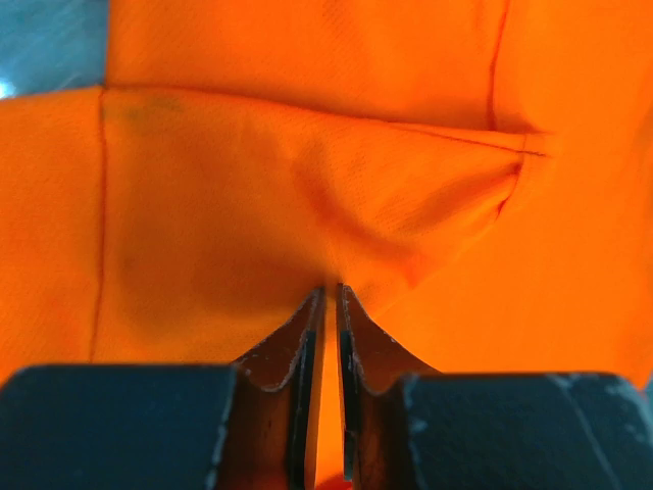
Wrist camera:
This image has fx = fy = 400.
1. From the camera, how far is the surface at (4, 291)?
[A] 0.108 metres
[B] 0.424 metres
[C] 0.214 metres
A
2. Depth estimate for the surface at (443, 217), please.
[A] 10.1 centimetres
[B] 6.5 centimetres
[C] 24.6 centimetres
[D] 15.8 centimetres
D
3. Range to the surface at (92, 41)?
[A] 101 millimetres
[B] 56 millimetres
A
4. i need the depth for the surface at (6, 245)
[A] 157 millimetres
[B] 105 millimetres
B
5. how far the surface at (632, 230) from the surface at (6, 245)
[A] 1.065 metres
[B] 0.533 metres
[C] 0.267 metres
C
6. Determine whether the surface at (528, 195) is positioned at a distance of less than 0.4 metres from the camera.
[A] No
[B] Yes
B
